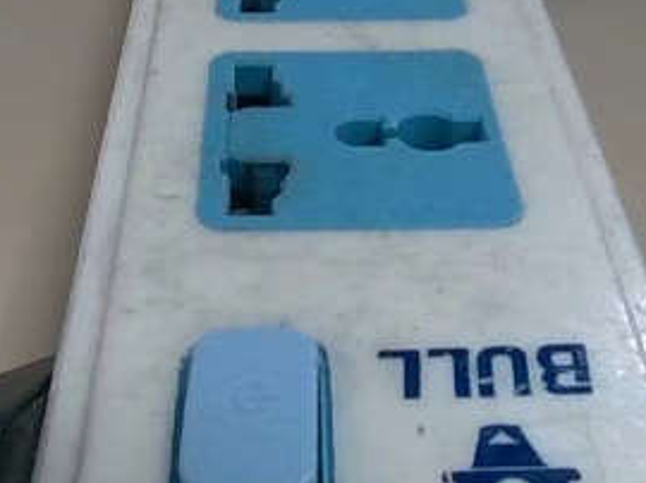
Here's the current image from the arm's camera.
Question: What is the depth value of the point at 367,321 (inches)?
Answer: 3.3 in from the camera.

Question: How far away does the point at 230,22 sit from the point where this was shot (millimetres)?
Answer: Around 123 mm.

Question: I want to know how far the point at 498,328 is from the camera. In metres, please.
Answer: Close to 0.083 m.

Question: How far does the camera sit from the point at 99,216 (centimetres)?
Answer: It's about 9.4 cm away.

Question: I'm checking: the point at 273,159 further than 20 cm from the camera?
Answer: no

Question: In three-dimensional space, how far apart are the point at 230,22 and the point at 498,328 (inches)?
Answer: I'd say 2.4 in.

